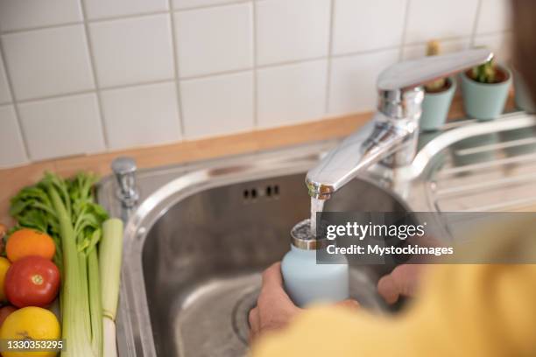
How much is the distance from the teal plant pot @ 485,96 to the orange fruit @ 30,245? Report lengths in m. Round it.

That's roughly 0.7 m.

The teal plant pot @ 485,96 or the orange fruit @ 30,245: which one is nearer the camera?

The orange fruit is nearer the lens.

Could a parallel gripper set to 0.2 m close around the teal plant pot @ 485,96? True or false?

True.

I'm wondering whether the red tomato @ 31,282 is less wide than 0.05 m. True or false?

False.

